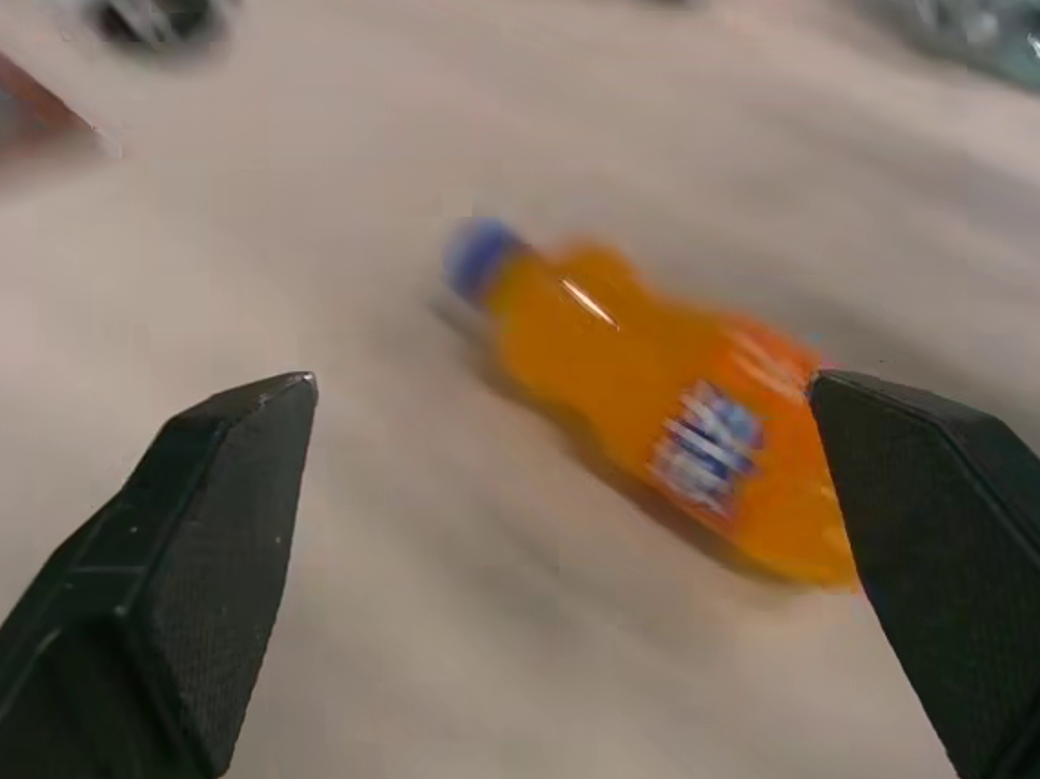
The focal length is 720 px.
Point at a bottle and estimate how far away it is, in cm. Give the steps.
Position in the image: (685, 394)
Edge pixels: (616, 467), (720, 312)
Size in pixels = sqrt((720 - 616)^2 + (467 - 312)^2) = 187 px
Actual size ≈ 5.4 cm
Distance from the camera = focal length * actual size / size in pixels = 720 * 5.4 / 187 = 20.8 cm
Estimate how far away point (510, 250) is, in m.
0.233
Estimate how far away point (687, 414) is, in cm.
19.2
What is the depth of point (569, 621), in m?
0.184
